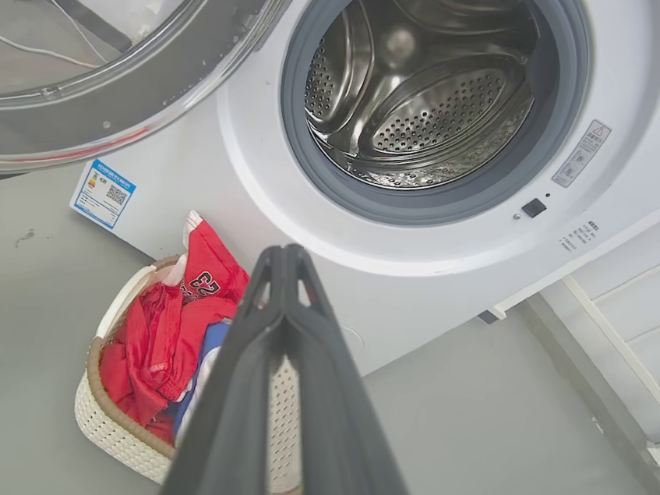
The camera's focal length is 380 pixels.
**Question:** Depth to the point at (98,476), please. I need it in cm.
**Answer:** The camera is 43.7 cm from the point at (98,476).

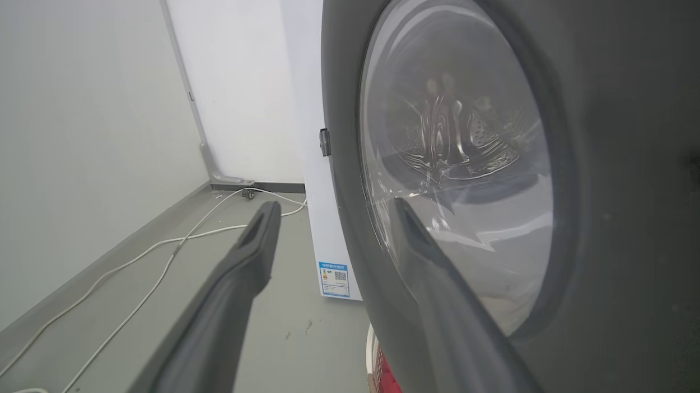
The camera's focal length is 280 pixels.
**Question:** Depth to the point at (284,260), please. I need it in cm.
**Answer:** The camera is 88.7 cm from the point at (284,260).

